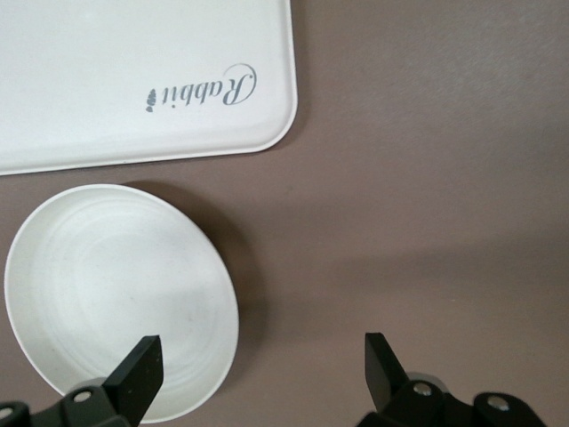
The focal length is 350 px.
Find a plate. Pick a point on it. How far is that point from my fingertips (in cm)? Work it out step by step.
Where the fingertips would meet: pixel (264, 340), depth: about 16.4 cm
Plate: pixel (109, 267), depth: about 28.4 cm
Forward = object depth - fingertip depth = 28.4 - 16.4 = 12.0 cm
Right of the fingertips: about -13.6 cm
Down from the fingertips: about -1.6 cm
Distance = sqrt(forward^2 + right^2 + down^2) = sqrt(12.0^2 + (-13.6)^2 + (-1.6)^2) = 18.2 cm
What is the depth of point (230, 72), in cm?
24.1
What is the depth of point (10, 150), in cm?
27.9
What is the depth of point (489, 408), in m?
0.09
